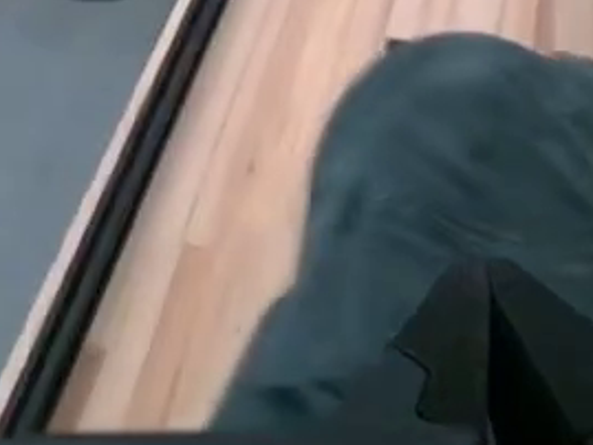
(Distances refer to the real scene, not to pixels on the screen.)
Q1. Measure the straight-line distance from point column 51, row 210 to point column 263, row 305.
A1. 115.7 cm.

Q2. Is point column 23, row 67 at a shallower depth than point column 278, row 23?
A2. No.

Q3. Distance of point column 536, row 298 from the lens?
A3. 8.5 cm.

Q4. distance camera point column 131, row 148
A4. 51.6 cm.

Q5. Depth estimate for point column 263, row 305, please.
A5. 46.7 cm.

